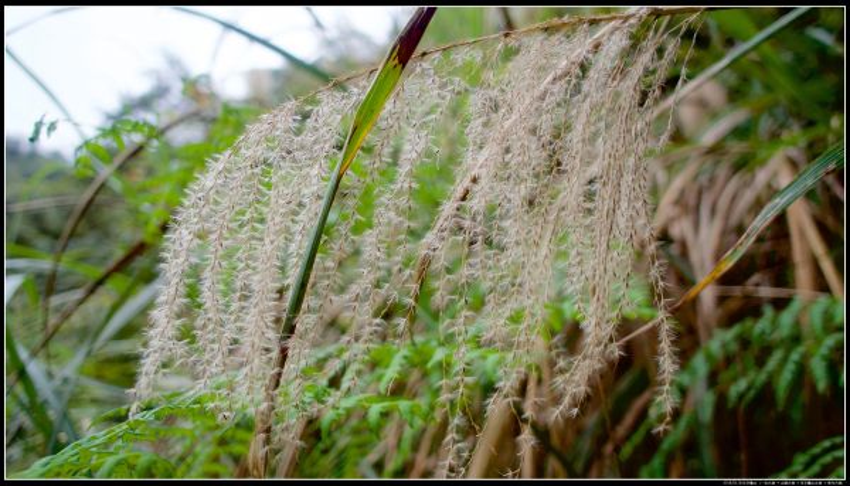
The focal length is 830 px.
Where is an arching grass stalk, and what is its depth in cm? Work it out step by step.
Pixel: (333, 186)
Edges: (252, 475), (422, 7)
Apparent span = sqrt((422 - 252)**2 + (475 - 7)**2) = 498 px
Actual span ~ 31.0 cm
Distance = focal length * actual span / apparent span = 830 * 31.0 / 498 = 51.7 cm
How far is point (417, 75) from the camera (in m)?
0.570
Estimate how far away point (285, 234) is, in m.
0.535
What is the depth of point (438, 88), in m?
0.559
